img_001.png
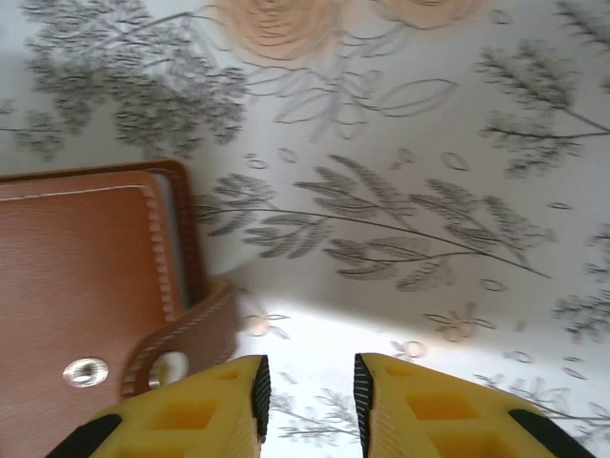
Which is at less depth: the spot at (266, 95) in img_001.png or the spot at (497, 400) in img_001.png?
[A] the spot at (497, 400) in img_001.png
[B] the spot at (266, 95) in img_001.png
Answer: A
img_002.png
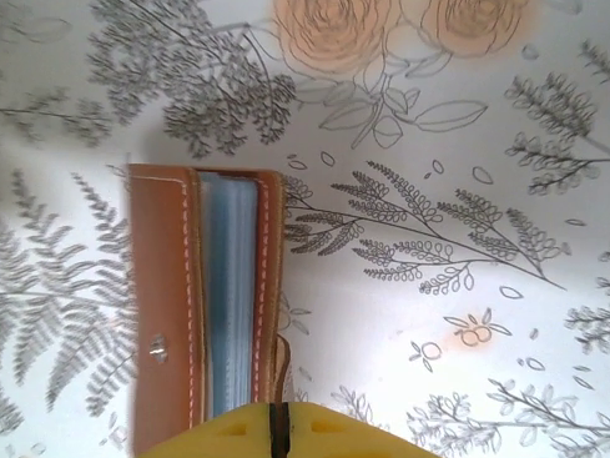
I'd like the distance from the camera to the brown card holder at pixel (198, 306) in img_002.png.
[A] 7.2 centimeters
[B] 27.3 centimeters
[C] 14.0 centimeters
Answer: C
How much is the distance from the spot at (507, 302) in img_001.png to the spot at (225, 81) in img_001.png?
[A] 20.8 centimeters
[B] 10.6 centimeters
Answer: B
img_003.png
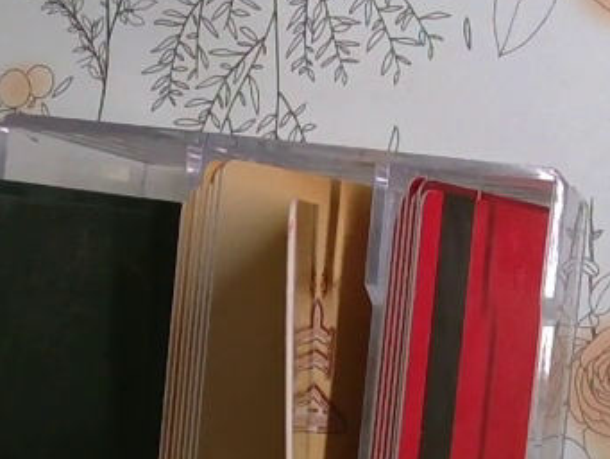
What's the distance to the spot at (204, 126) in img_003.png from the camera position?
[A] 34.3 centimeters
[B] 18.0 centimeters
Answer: B
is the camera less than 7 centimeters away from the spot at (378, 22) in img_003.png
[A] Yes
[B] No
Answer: B
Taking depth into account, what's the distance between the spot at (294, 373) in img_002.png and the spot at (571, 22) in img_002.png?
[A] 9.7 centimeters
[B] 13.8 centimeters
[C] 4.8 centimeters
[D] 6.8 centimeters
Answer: B
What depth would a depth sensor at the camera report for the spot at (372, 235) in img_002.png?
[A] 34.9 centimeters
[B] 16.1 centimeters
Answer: B
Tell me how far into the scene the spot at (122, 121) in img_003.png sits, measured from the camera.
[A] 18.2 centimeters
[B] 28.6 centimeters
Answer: A
